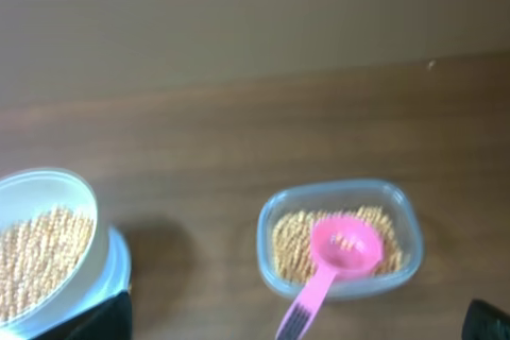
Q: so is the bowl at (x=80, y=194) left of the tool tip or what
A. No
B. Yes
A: B
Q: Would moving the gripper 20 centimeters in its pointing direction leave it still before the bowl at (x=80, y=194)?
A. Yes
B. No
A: A
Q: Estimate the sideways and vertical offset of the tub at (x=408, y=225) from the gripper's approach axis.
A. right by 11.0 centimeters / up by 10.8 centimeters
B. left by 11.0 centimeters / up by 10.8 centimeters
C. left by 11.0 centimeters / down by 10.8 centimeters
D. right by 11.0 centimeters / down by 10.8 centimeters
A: D
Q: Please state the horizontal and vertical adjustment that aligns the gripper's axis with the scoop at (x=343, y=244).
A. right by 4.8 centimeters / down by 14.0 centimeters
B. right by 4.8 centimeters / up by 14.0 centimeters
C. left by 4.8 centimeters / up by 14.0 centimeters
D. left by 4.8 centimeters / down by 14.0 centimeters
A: A
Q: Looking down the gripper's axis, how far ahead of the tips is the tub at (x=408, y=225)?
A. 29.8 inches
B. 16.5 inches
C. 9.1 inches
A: C
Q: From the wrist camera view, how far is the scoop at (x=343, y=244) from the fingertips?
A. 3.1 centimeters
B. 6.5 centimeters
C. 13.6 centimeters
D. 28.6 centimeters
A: D
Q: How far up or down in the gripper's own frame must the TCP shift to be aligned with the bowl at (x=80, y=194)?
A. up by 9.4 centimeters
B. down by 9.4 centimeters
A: B
